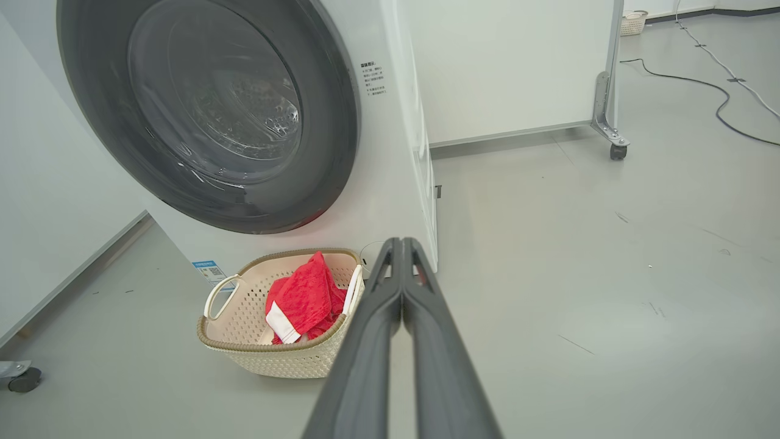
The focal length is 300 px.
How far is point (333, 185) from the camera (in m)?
0.503
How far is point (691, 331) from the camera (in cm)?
46.3
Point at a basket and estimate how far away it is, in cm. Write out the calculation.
Position in the image: (236, 333)
Edge pixels: (252, 372), (304, 250)
Size in pixels = √((304 − 252)² + (372 − 250)²) = 133 px
Physical size ≈ 25.1 cm
Depth = focal length × physical size ÷ size in pixels = 300 × 25.1 ÷ 133 = 56.6 cm
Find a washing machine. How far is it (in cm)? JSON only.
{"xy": [247, 96], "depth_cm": 50.0}
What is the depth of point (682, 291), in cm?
52.1
